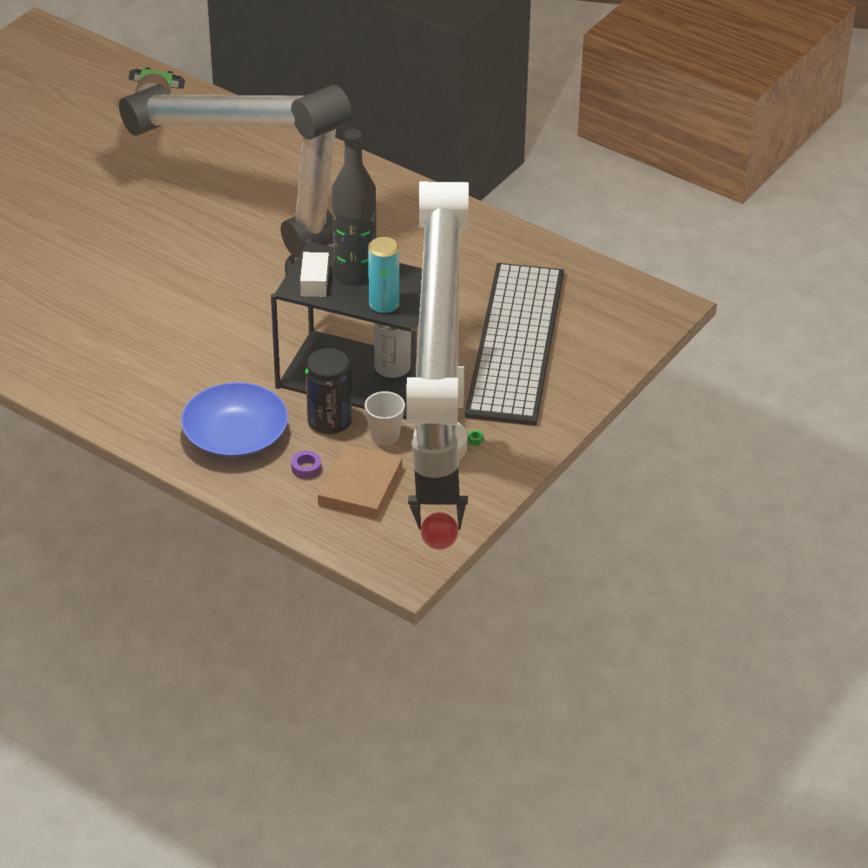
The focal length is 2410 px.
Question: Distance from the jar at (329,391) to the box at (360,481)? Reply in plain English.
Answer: The distance is about 0.17 m.

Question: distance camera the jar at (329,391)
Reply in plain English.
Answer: I'd estimate 4.20 m.

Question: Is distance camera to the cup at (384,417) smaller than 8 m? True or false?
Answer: True.

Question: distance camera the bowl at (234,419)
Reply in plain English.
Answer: 4.30 m.

